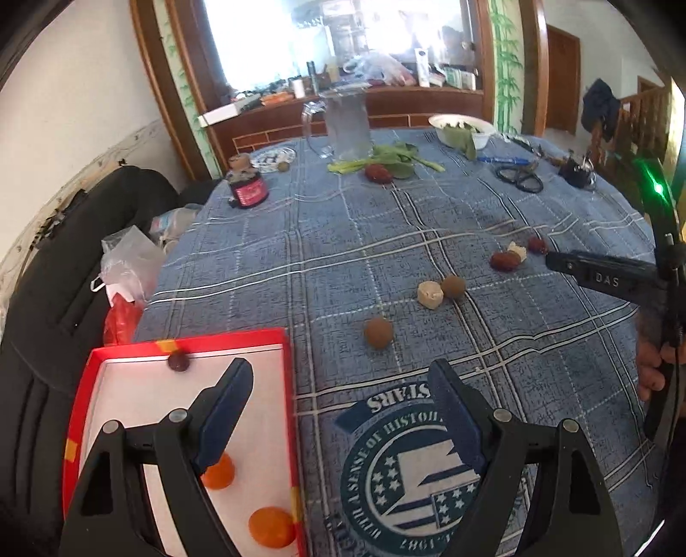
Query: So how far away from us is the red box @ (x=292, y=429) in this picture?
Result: 16.4 centimetres
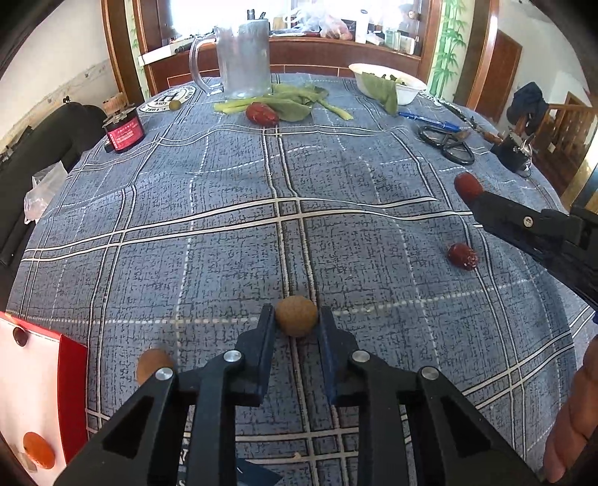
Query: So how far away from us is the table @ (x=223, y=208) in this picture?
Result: 17.0 centimetres
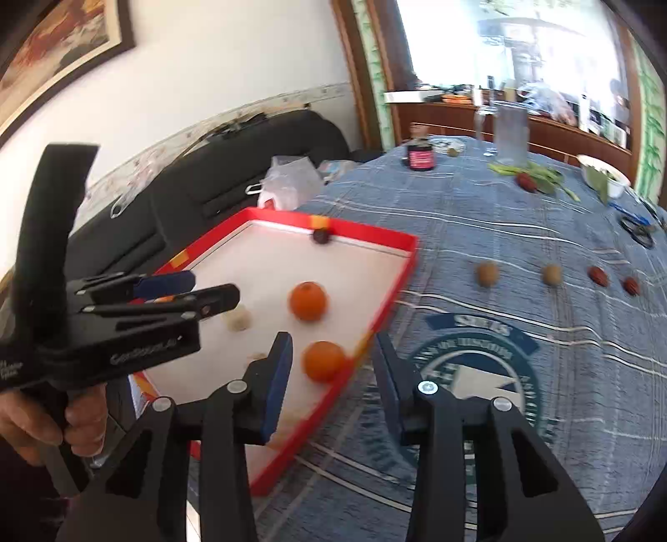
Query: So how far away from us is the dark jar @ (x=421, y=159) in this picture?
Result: 44.2 centimetres
